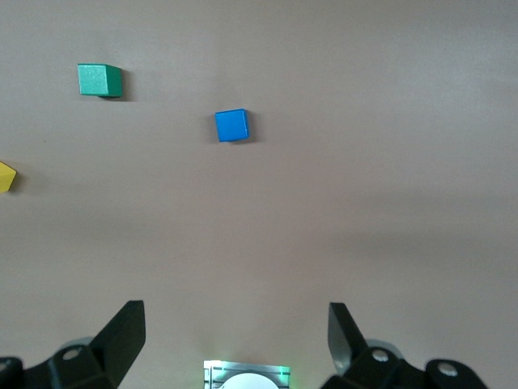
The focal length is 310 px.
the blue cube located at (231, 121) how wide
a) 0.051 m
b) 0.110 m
a) 0.051 m
